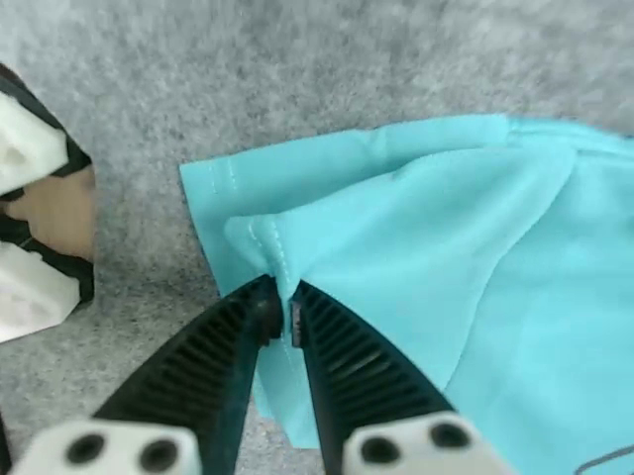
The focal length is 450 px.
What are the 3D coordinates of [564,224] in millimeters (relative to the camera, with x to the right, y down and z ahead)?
(77, -3, 138)

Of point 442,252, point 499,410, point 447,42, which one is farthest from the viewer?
point 499,410

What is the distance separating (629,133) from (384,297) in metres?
0.086

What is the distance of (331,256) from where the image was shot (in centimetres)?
13.9

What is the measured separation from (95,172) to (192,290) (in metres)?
0.051

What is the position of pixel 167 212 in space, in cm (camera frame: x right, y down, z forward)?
(-4.7, -0.7, 14.8)

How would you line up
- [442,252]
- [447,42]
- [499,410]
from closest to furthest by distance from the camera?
[447,42] → [442,252] → [499,410]

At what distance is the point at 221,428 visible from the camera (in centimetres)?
8.6

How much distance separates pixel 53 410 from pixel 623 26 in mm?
245

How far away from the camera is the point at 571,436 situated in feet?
0.569

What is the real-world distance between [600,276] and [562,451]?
0.256ft

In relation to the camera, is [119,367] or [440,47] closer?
[440,47]

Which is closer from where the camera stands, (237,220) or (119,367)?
(237,220)

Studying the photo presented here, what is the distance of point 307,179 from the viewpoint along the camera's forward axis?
138 millimetres

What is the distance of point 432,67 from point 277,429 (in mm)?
155

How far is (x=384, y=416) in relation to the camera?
0.277 ft

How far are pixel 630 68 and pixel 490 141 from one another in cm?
4.0

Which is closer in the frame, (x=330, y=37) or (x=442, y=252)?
(x=330, y=37)

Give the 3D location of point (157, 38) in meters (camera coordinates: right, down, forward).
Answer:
(-0.042, -0.053, 0.122)

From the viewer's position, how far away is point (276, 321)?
0.418ft

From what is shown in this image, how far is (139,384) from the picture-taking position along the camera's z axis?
89 mm

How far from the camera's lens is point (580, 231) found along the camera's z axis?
139 millimetres

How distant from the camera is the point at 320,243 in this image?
13.6 centimetres
